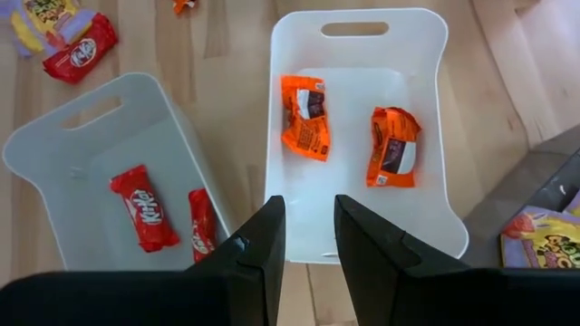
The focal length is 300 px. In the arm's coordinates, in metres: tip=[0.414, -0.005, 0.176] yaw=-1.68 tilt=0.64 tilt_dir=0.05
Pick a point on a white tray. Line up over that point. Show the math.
White tray: pixel (425, 208)
Spot straight below the gripper: (322, 230)
Gap right in the picture: about 0.088 m
Gap up in the picture: about 0.017 m
Picture right, in the arm's axes = (cos(yaw), sin(yaw)) = (cos(-1.68), sin(-1.68)) = (-0.109, -0.994)
Picture up, in the arm's axes = (-sin(yaw), cos(yaw)) = (0.994, -0.109)
Move = gap right * picture right + gap up * picture up = 0.088 * (-0.109, -0.994) + 0.017 * (0.994, -0.109) = (0.007, -0.089) m
Target = tip + move = (0.414, -0.005) + (0.007, -0.089) = (0.421, -0.094) m
Length of the move = sqrt(0.007^2 + (-0.089)^2) = 0.089 m
Lined up already (within 0.02 m)? 0.089 >= 0.02, so no
